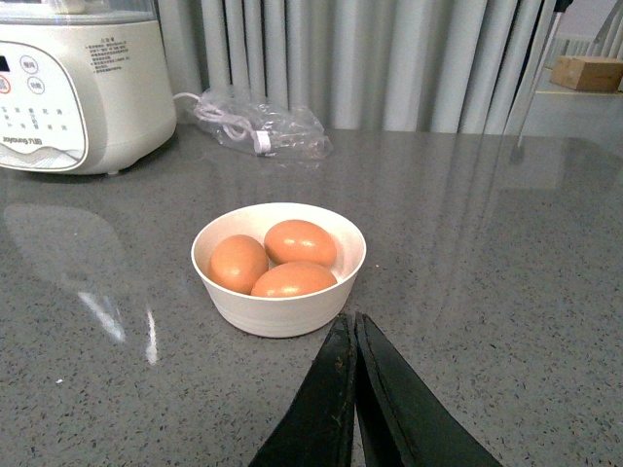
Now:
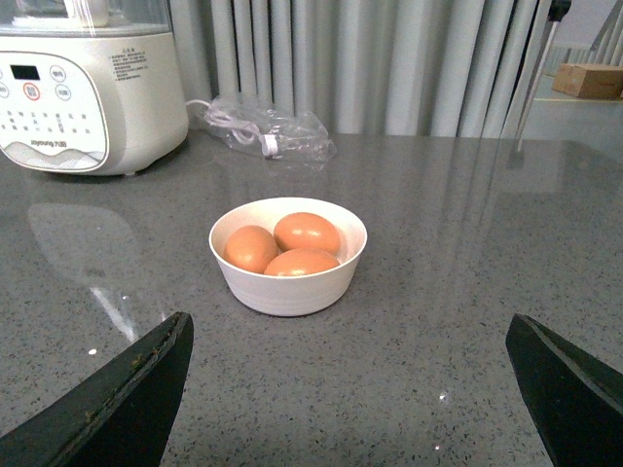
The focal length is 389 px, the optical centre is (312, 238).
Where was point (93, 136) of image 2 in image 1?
[71, 133]
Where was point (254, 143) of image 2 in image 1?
[246, 139]
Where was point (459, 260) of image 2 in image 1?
[465, 270]
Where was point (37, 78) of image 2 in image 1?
[7, 69]
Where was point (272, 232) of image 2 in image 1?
[262, 241]
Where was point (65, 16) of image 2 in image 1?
[37, 1]
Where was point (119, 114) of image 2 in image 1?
[98, 109]
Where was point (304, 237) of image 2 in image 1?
[297, 249]
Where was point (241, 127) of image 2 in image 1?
[233, 123]
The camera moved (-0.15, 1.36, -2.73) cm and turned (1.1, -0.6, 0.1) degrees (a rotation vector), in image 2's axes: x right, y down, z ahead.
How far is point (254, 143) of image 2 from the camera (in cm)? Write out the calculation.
Match in image 1: (246, 139)
Lens distortion: small
Corrected for the turn = (246, 139) rotated by (-1.1, 0.6, -0.1) degrees = (250, 147)
Parallax in x = 250 - 254 = -4 px, too small to triangulate
Estimated depth ~ 59.5 cm
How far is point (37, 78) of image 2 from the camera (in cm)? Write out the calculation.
Match in image 1: (7, 69)
Lens distortion: small
Corrected for the turn = (7, 69) rotated by (-1.1, 0.6, -0.1) degrees = (16, 80)
Parallax in x = 16 - 37 = -21 px
Pixels from centre = 16 - 312 = -296 px
Depth = (focal length * move right - pixels from centre * move ahead) / parallax = (389 * (-0.15) - (-296) * (-2.73)) / (-21) = (-58.35 - 808.08) / (-21) = -866.43 / (-21) = 41.3 cm
